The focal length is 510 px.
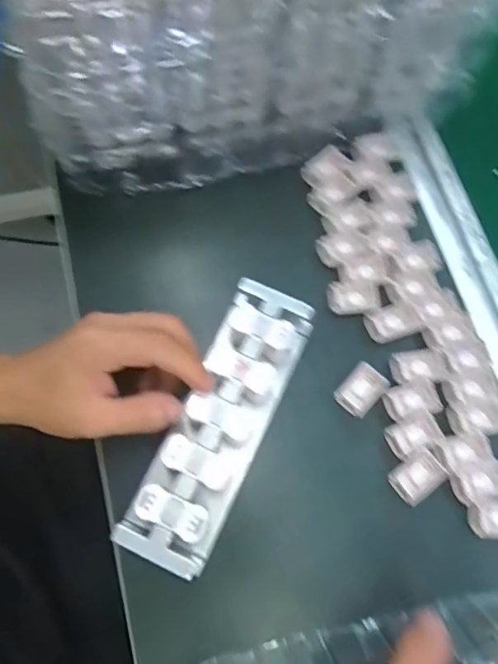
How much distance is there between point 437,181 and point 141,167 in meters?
0.250

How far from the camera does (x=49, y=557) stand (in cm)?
43.1

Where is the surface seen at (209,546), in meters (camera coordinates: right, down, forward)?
(-0.026, 0.140, 0.333)

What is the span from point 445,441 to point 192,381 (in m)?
0.185

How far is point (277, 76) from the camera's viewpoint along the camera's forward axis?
373mm

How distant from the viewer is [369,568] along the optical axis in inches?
13.54

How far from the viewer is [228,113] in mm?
396

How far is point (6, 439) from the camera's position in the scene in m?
0.449

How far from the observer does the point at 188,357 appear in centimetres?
31.9

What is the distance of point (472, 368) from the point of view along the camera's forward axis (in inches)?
15.00

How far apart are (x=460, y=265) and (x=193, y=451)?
0.835ft

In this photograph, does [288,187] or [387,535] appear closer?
[387,535]

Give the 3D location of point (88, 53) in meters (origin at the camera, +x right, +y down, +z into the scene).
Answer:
(-0.097, -0.170, 0.310)

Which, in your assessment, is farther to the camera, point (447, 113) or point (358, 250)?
point (447, 113)

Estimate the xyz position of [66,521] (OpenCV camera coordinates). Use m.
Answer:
(-0.157, 0.163, 0.439)

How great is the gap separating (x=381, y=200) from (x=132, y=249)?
235 mm

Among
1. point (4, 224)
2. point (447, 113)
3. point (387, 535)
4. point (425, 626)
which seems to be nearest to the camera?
point (425, 626)

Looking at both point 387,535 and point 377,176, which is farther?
point 377,176

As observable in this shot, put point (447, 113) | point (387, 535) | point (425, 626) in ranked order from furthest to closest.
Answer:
1. point (447, 113)
2. point (387, 535)
3. point (425, 626)

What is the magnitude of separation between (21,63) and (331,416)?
1.006 ft

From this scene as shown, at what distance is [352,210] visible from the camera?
416 millimetres

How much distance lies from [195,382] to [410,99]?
0.310 meters

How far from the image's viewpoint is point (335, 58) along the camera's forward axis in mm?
373
